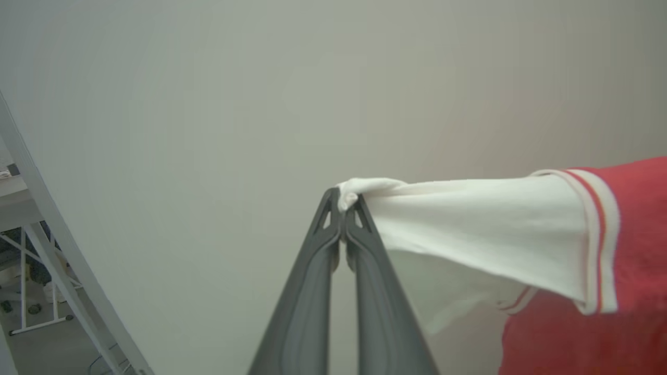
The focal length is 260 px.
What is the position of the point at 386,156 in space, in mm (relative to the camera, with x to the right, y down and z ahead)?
(63, -26, 297)

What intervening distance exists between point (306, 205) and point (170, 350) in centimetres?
32.6

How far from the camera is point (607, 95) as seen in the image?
27.6cm

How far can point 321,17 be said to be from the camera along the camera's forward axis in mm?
256

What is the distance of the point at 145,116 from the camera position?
0.286 meters

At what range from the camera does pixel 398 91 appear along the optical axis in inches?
10.91

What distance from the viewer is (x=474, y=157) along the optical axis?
0.973 ft

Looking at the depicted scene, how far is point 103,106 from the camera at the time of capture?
29.1cm

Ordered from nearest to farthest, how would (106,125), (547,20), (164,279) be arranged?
(547,20), (106,125), (164,279)

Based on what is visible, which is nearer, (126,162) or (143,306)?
(126,162)

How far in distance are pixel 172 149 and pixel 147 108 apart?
0.052 metres

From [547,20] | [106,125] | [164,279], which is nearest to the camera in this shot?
[547,20]

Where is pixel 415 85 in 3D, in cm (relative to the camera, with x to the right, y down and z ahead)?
(8.9, -10.2, 27.5)

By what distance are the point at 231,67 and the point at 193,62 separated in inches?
1.60

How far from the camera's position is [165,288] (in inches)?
13.73

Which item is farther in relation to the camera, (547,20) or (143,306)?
(143,306)

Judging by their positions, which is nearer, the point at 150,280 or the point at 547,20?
the point at 547,20

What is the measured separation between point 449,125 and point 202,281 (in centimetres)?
37.5

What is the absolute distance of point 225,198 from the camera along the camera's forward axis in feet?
1.025

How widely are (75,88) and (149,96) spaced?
124mm

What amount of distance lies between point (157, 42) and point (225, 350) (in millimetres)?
422

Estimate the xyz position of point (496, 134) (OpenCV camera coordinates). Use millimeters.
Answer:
(189, -51, 289)

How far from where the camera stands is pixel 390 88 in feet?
0.905
